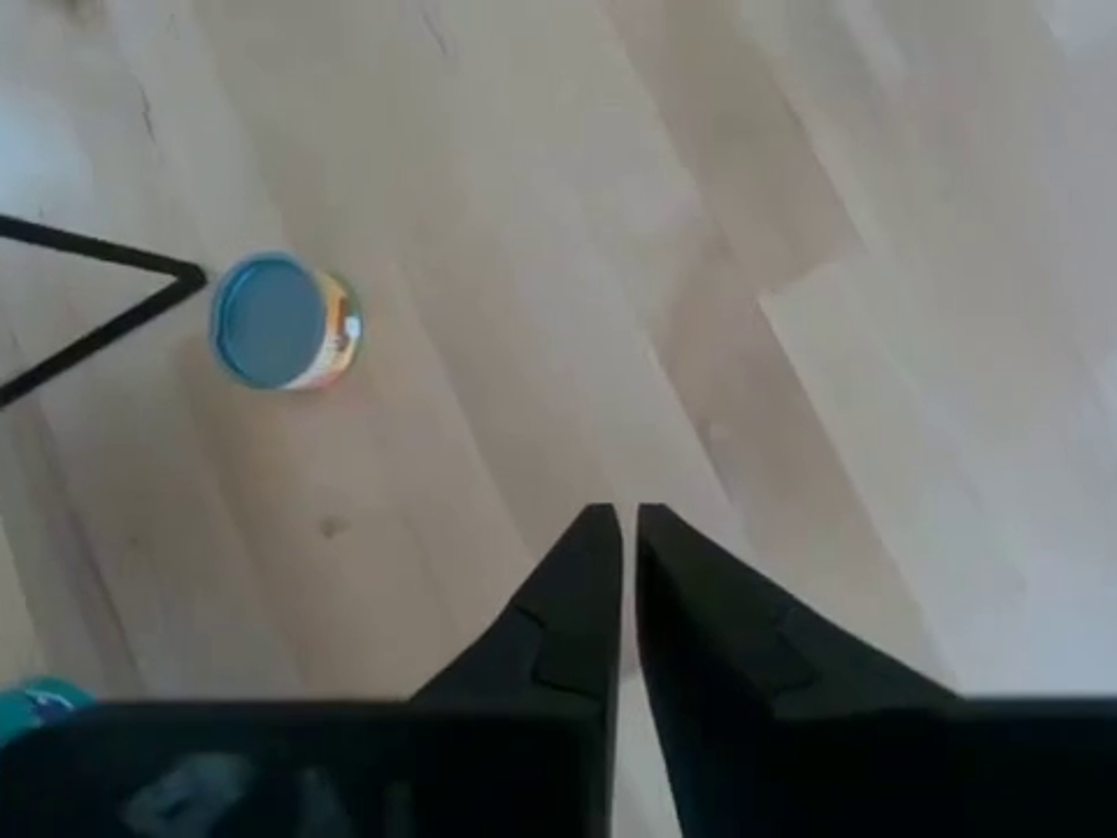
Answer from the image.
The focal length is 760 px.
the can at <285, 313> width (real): 7.1 centimeters
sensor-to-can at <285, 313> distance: 35.5 centimeters
